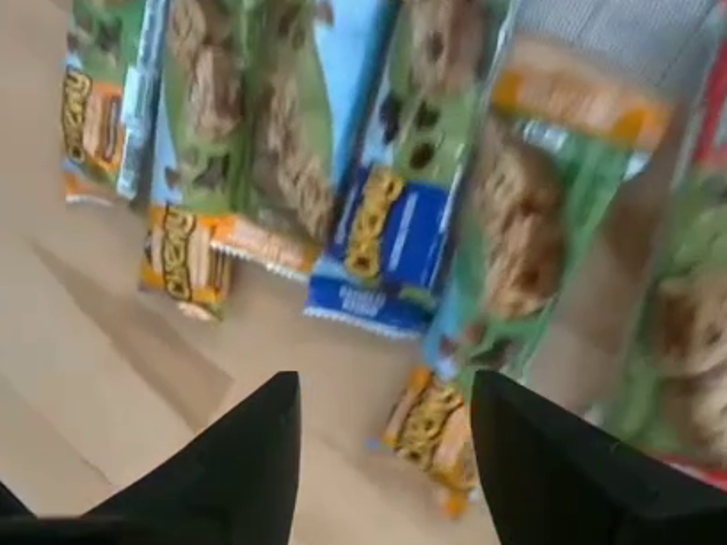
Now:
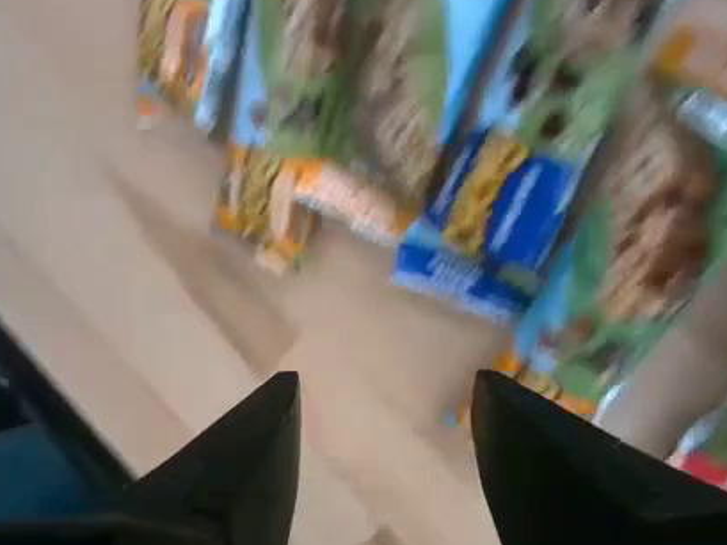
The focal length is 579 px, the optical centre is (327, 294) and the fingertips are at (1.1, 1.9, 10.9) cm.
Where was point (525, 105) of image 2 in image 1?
[396, 143]
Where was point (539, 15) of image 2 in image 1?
[397, 69]
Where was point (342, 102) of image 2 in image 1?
[245, 160]
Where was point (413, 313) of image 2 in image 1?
[329, 344]
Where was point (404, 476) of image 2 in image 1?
[343, 513]
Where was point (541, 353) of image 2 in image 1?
[443, 360]
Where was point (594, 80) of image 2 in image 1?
[449, 116]
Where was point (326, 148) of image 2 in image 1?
[236, 203]
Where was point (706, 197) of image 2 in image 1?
[555, 203]
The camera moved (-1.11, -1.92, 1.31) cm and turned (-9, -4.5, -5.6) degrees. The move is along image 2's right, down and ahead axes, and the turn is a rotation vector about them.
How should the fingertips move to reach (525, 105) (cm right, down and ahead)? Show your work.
In image 1: (396, 143)
Lens distortion: small
With the camera's turn undone = (396, 143) rotated by (9, 4.5, 5.6) degrees = (468, 49)
Parallax in x = 468 - 525 = -57 px
Pixels from centre = 468 - 327 = 141 px
Depth = (focal length * move right - pixels from centre * move ahead) / parallax = (579 * (-1.11) - 141 * 1.31) / (-57) = (-642.69 - 184.71) / (-57) = -827.4 / (-57) = 14.5 cm
Right of the camera = (x - centre x) * depth / focal length = (525 - 327) * 14.5 / 579 = 5.0 cm
Down from the camera = (y - centre y) * depth / focal length = (105 - 294) * 14.5 / 579 = -4.7 cm
Offset = (right, down, depth) - fingertips = (5.0, -4.7, 14.5) - (1.1, 1.9, 10.9) = (3.9, -6.6, 3.6) cm
Between the fingers? no
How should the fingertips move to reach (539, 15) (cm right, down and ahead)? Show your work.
In image 1: (397, 69)
Lens distortion: small
With the camera's turn undone = (397, 69) rotated by (9, 4.5, 5.6) degrees = (480, -36)
Parallax in x = 480 - 539 = -59 px
Pixels from centre = 480 - 327 = 153 px
Depth = (focal length * move right - pixels from centre * move ahead) / parallax = (579 * (-1.11) - 153 * 1.31) / (-59) = (-642.69 - 200.43) / (-59) = -843.12 / (-59) = 14.3 cm
Right of the camera = (x - centre x) * depth / focal length = (539 - 327) * 14.3 / 579 = 5.2 cm
Down from the camera = (y - centre y) * depth / focal length = (15 - 294) * 14.3 / 579 = -6.9 cm
Offset = (right, down, depth) - fingertips = (5.2, -6.9, 14.3) - (1.1, 1.9, 10.9) = (4.1, -8.8, 3.4) cm
Between the fingers? no
